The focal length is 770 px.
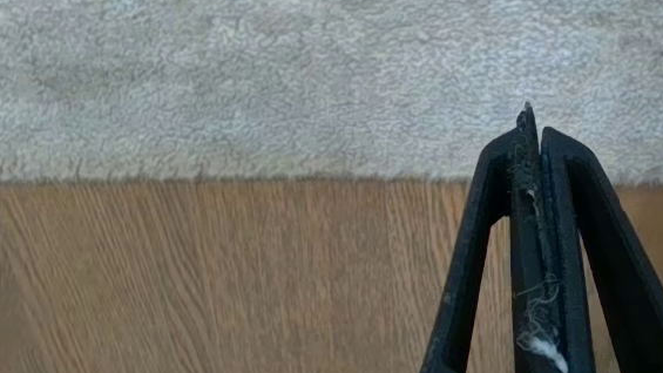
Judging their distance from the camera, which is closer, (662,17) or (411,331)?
(662,17)

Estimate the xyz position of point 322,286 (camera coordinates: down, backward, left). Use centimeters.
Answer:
(6.9, -52.5, 0.4)

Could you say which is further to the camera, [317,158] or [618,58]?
[317,158]

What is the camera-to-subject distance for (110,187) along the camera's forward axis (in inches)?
20.69

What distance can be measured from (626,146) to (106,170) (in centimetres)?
32.3

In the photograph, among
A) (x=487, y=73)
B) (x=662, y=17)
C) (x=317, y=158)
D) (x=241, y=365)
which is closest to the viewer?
(x=662, y=17)

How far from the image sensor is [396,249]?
1.648ft

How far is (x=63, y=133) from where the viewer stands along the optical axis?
50.6cm

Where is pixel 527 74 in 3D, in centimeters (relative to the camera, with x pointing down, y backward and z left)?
(-6.3, -42.0, -11.2)

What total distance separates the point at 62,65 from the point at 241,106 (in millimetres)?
108

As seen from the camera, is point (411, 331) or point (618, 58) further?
point (411, 331)

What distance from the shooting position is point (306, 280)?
526mm

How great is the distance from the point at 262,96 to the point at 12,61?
152 mm

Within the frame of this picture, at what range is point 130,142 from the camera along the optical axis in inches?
19.64

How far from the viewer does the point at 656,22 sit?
0.393 m

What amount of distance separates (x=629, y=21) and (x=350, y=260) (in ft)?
0.775

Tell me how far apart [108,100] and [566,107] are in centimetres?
27.5

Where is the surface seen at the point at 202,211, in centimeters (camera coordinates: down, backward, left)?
(1.7, -51.9, 8.1)

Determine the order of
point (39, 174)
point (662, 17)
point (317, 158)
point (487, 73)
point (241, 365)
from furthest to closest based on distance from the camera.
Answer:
point (241, 365) > point (39, 174) > point (317, 158) > point (487, 73) > point (662, 17)

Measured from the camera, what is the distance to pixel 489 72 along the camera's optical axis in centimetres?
42.7

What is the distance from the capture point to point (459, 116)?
1.447 ft

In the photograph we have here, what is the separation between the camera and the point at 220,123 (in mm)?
480

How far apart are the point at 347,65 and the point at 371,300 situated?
167 millimetres
